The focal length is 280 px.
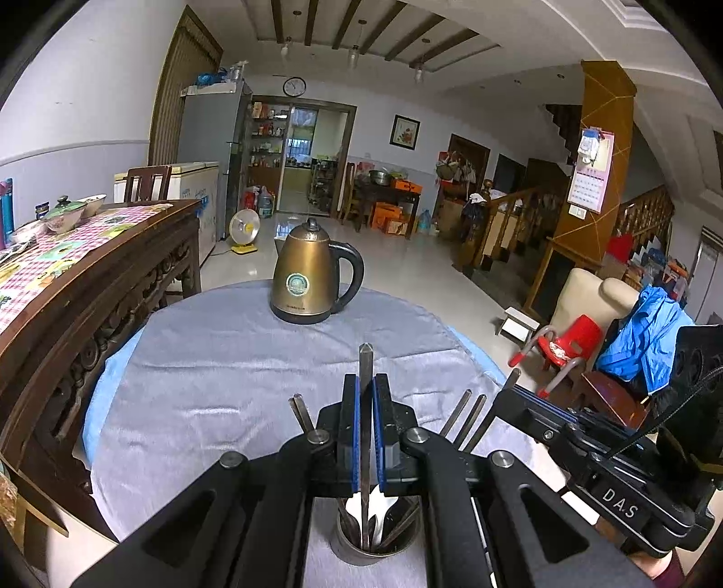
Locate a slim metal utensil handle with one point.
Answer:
(365, 362)

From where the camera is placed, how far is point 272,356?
0.526 metres

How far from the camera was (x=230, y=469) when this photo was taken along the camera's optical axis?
64 millimetres

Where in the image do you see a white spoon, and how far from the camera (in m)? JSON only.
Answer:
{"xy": [375, 507], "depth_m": 0.223}

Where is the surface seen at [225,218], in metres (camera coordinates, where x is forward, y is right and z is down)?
(2.641, -1.463, -0.998)

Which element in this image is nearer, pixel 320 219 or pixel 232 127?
pixel 232 127

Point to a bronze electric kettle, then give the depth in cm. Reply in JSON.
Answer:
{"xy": [312, 276], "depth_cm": 60.3}

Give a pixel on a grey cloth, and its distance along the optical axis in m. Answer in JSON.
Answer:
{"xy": [217, 385], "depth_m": 0.427}

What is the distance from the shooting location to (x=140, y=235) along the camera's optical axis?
0.467m

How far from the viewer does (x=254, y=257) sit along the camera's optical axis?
2499mm

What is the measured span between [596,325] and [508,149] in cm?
499.5

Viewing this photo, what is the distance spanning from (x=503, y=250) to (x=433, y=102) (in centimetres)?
305.6

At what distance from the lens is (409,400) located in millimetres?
487

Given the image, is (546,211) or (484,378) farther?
(546,211)

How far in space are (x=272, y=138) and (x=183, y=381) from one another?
4631 millimetres

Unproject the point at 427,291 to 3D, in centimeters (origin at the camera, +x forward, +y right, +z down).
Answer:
(253.2, 62.3, -17.2)

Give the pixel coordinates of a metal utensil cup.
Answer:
(375, 550)

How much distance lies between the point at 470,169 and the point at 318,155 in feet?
9.661

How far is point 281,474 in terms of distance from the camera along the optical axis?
0.063 metres

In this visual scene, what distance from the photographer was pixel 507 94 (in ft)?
9.991

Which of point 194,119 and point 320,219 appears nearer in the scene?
point 194,119

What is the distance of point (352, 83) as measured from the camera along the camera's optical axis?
11.335ft
